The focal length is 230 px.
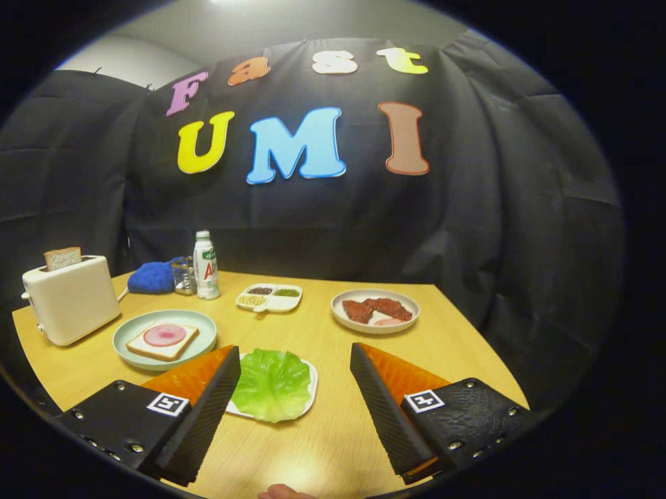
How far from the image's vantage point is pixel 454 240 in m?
0.691

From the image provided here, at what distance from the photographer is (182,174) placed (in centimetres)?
77.2

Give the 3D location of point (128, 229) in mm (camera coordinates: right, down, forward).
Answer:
(-1080, -142, 849)

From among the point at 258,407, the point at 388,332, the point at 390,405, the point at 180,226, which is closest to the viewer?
the point at 390,405

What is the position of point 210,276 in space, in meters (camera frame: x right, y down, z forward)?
(-0.314, 0.078, 0.522)

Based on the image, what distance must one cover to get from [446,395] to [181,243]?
40.29 inches

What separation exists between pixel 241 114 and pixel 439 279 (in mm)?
1029

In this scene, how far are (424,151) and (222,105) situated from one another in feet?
2.780

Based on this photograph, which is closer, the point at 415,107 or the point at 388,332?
the point at 388,332

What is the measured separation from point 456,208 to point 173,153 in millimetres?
1187

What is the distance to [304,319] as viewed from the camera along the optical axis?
0.481 metres

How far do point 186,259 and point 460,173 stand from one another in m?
0.935

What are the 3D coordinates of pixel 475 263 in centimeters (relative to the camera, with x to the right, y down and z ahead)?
(50.2, 4.9, 68.0)

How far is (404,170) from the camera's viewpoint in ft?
2.189

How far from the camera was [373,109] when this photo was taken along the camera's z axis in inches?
25.22

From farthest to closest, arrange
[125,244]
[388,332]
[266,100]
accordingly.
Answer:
[125,244]
[266,100]
[388,332]

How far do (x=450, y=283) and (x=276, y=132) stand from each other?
851mm

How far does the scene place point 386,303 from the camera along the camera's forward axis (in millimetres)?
528

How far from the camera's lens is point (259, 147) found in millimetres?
705

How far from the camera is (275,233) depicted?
0.750 m

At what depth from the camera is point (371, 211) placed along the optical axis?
27.94 inches

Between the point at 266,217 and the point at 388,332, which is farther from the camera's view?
the point at 266,217
